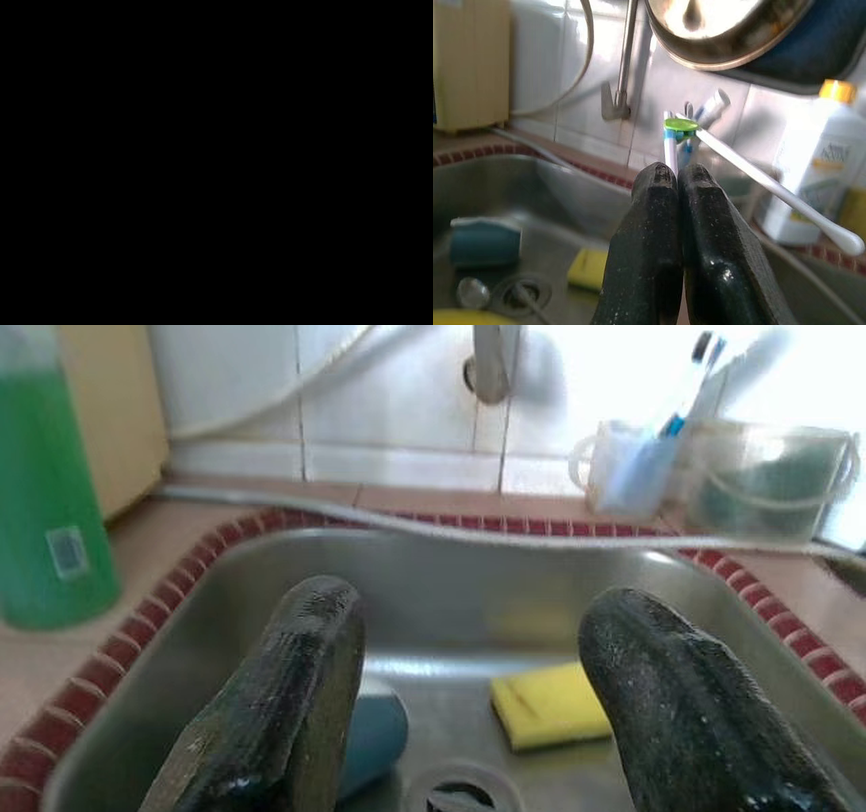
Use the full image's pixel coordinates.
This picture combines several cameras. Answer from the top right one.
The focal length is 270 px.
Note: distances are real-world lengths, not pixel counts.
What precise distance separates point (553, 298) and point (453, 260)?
15.8 centimetres

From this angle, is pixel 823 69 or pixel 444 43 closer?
pixel 823 69

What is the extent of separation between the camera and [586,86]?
0.55 m

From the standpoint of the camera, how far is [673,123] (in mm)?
174

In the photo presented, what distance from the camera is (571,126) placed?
58.6 cm

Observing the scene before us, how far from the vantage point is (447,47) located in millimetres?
450

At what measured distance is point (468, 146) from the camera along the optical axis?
492 mm

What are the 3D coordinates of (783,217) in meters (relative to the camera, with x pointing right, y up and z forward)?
(0.186, -0.080, 0.372)

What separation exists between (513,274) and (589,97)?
0.35 meters

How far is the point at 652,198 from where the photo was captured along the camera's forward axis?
0.229 feet

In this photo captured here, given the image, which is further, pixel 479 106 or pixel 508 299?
pixel 479 106

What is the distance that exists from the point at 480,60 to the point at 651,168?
1.835 ft

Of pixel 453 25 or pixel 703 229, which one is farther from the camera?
pixel 453 25

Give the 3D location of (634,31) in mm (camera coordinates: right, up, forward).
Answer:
(-25, 222, 478)

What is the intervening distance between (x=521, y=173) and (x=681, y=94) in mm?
338

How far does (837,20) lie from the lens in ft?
1.13

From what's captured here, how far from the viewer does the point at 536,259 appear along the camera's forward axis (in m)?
0.48
